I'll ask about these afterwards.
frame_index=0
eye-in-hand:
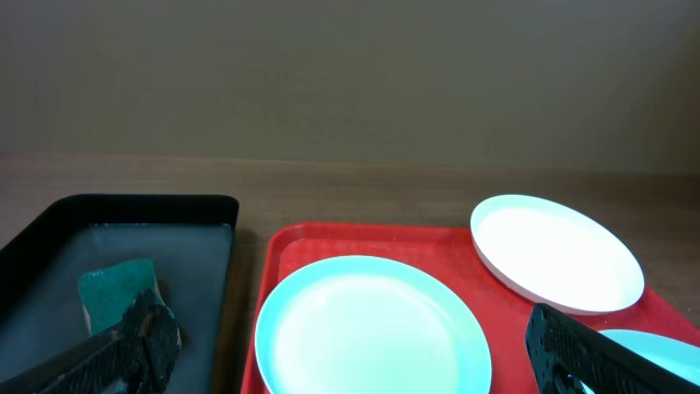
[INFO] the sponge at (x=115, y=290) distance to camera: 28.0 cm
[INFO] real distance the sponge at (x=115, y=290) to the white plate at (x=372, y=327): 21.2 cm
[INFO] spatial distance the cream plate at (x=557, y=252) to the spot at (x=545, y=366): 40.4 cm
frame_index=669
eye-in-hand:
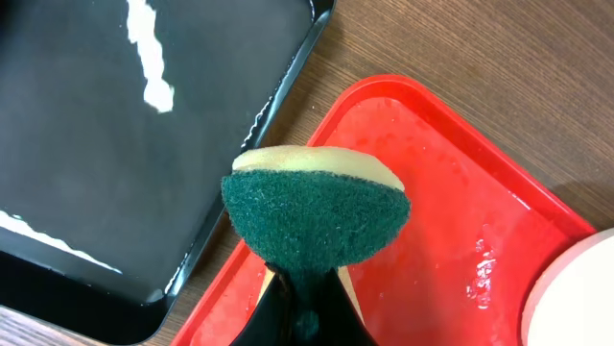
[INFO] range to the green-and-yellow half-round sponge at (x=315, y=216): 7.7 cm
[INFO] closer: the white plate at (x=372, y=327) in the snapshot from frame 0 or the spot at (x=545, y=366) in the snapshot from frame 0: The spot at (x=545, y=366) in the snapshot from frame 0
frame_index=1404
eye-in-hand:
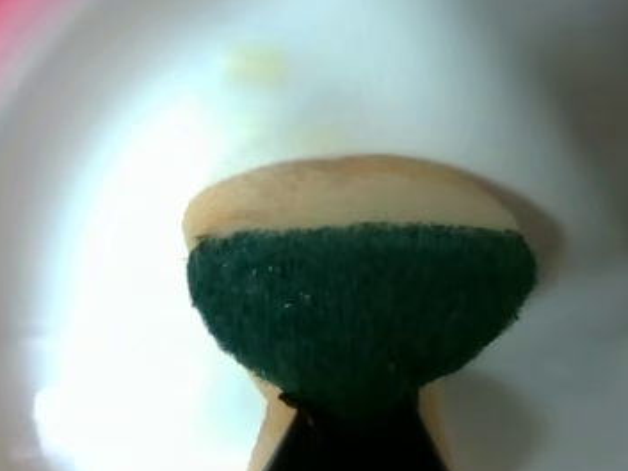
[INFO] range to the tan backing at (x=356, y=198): 9.1 cm
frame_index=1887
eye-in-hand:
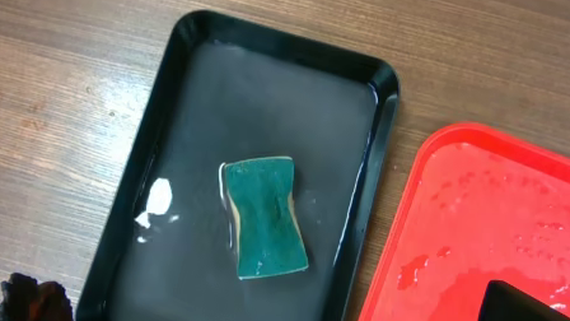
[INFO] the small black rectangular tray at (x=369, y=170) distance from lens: 34.4 cm
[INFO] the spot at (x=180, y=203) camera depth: 34.4 cm
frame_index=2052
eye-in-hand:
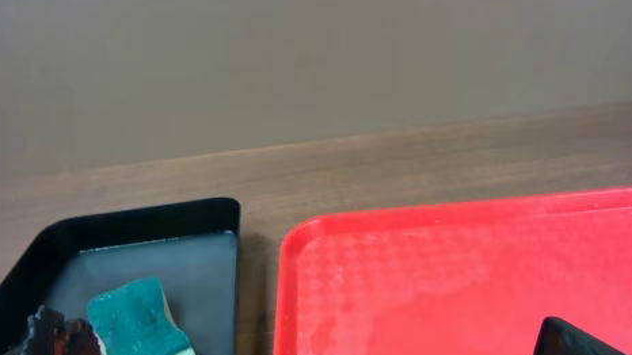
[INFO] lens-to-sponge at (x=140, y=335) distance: 28.9 cm
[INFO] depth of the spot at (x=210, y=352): 30.5 cm
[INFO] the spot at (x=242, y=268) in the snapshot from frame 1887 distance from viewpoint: 31.2 cm
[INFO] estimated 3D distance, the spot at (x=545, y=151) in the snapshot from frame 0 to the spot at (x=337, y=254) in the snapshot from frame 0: 50.6 cm
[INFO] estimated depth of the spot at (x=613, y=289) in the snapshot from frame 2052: 32.6 cm
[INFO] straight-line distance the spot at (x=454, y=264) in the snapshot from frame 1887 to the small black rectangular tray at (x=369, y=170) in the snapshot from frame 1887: 10.6 cm
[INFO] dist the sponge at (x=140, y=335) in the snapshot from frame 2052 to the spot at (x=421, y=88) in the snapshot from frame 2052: 47.5 cm
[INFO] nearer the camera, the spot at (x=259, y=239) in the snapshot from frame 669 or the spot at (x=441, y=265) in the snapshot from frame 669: The spot at (x=259, y=239) in the snapshot from frame 669
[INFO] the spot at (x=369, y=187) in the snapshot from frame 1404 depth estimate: 9.3 cm
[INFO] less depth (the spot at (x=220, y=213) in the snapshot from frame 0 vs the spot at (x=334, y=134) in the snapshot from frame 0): The spot at (x=220, y=213) in the snapshot from frame 0
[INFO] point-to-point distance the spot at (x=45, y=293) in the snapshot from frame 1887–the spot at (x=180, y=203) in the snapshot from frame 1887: 26.1 cm
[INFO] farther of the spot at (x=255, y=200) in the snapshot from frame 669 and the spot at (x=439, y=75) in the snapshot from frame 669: The spot at (x=439, y=75) in the snapshot from frame 669
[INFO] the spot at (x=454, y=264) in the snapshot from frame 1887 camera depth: 34.6 cm
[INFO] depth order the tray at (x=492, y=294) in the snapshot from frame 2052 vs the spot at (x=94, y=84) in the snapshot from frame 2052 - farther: The spot at (x=94, y=84) in the snapshot from frame 2052
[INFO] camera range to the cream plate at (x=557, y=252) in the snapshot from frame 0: 43.3 cm
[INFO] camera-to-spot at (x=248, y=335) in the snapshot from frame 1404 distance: 8.9 cm
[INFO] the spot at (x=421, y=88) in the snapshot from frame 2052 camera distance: 61.3 cm
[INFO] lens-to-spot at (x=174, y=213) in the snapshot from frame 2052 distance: 42.0 cm
